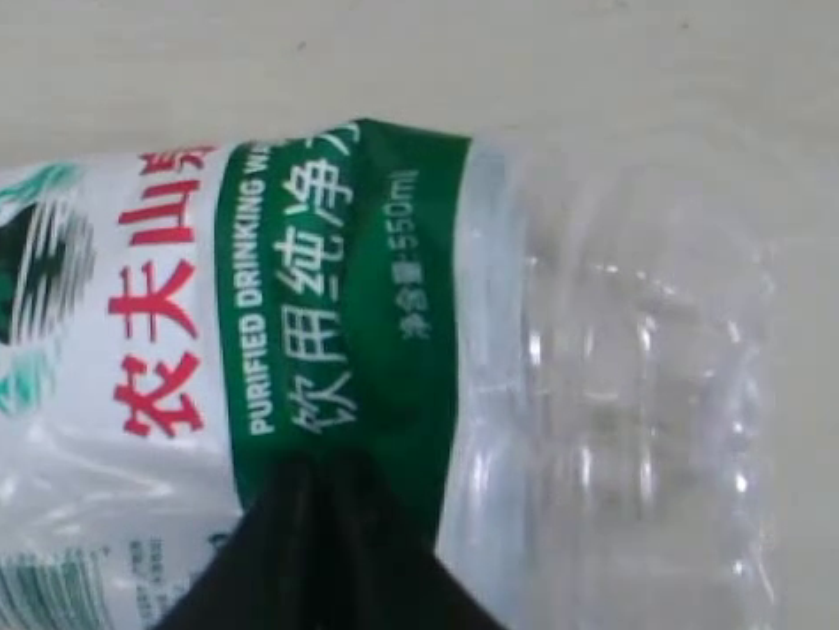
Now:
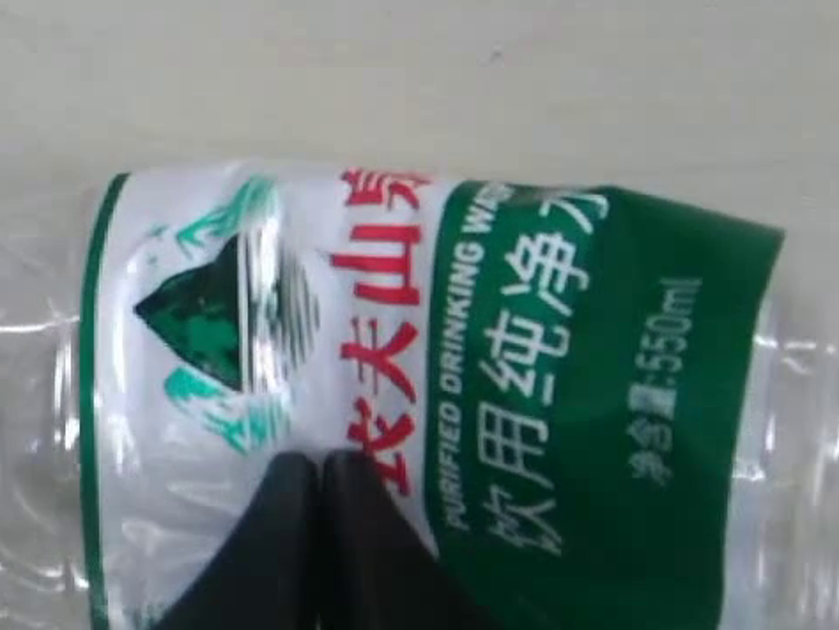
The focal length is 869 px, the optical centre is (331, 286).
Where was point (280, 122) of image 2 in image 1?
[114, 84]
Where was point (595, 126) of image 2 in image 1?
[367, 73]
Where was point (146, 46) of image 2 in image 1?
[1, 25]
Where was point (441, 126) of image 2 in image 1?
[244, 80]
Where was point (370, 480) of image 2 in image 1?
on the gripper
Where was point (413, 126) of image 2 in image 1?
[222, 81]
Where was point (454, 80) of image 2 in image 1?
[253, 41]
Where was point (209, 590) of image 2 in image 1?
on the gripper
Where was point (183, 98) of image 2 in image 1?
[33, 67]
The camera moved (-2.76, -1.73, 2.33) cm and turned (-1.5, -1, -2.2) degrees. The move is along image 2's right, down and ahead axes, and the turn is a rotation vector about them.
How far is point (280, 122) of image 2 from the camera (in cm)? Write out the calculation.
Match in image 1: (114, 84)
Lens distortion: small
Without the rotation = (114, 84) rotated by (1.5, 1, 2.2) degrees = (137, 53)
Disparity in x = 137 - 280 = -143 px
Pixels from centre = 137 - 331 = -194 px
Depth = (focal length * move right - pixels from centre * move ahead) / disparity = (869 * (-2.76) - (-194) * 2.33) / (-143) = (-2398.44 - (-452.02)) / (-143) = -1946.42 / (-143) = 13.6 cm
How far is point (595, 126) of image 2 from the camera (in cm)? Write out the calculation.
Match in image 1: (367, 73)
Lens distortion: small
Without the rotation = (367, 73) rotated by (1.5, 1, 2.2) degrees = (391, 50)
Disparity in x = 391 - 595 = -204 px
Pixels from centre = 391 - 331 = 60 px
Depth = (focal length * move right - pixels from centre * move ahead) / disparity = (869 * (-2.76) - 60 * 2.33) / (-204) = (-2398.44 - 139.8) / (-204) = -2538.24 / (-204) = 12.4 cm
